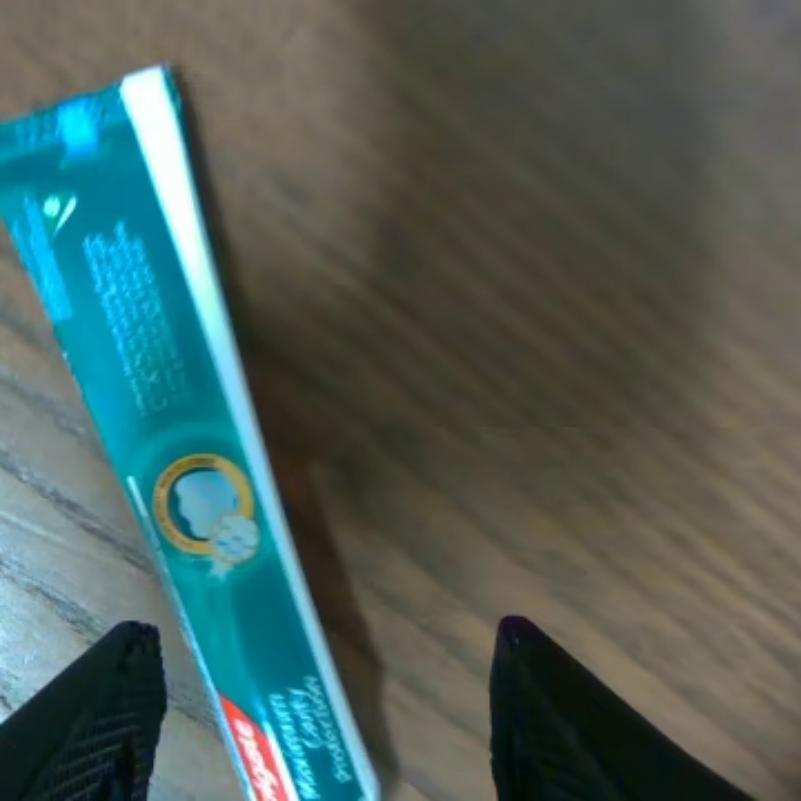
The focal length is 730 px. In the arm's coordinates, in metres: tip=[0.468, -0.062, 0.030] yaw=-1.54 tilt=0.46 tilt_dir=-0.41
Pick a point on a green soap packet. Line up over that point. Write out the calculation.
Green soap packet: pixel (83, 165)
Going straight down, the gripper lands at: (280, 615)
Offset right in the picture ≈ -0.030 m
Offset up in the picture ≈ 0.069 m
Picture right, in the arm's axes = (cos(yaw), sin(yaw)) = (cos(-1.54), sin(-1.54)) = (0.031, -1.000)
Picture up, in the arm's axes = (-sin(yaw), cos(yaw)) = (1.000, 0.031)
Move = offset right · picture right + offset up · picture up = -0.030 · (0.031, -1.000) + 0.069 · (1.000, 0.031) = (0.068, 0.032) m
New position = tip + move = (0.468, -0.062) + (0.068, 0.032) = (0.536, -0.030) m
Distance to move = √(0.068² + 0.032²) = 0.075 m
Lined up before moving (within 0.02 m)? 0.075 ≥ 0.02, so no
